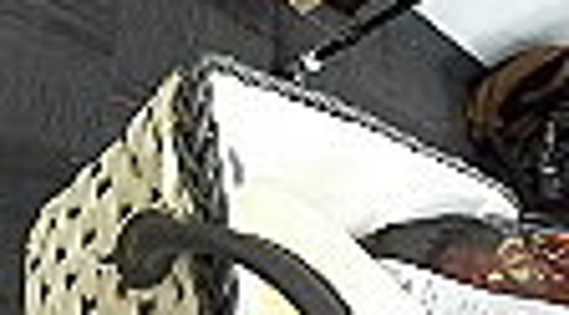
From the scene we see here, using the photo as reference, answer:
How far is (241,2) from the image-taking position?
3.685 feet

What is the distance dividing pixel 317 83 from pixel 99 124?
24.66 inches

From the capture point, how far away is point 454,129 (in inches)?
67.36

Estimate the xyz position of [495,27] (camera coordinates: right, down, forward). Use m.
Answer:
(0.702, -0.429, 1.609)

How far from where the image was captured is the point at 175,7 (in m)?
0.979

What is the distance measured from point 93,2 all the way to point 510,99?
1443 millimetres

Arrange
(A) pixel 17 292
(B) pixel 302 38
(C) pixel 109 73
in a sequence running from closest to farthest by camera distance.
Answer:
(A) pixel 17 292, (C) pixel 109 73, (B) pixel 302 38

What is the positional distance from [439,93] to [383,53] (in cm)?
34.0

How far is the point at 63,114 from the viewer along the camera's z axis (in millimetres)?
739

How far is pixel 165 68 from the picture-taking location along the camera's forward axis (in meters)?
0.918

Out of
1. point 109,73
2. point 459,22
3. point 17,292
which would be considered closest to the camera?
point 17,292

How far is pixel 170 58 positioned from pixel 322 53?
346 mm

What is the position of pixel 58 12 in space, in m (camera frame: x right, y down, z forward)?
(-0.390, -0.249, 0.788)

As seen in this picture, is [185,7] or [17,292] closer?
[17,292]

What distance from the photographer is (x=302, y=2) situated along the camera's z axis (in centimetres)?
86.6

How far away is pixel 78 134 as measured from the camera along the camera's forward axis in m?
0.745

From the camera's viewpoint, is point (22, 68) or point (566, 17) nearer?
point (22, 68)

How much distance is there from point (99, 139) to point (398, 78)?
104.6cm

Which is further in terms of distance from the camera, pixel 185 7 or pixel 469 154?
pixel 469 154

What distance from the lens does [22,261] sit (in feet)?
2.037

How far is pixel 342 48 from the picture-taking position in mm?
1042

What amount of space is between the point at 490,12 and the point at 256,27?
2.791 feet

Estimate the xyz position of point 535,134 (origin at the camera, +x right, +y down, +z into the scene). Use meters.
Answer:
(0.968, -0.084, 1.827)
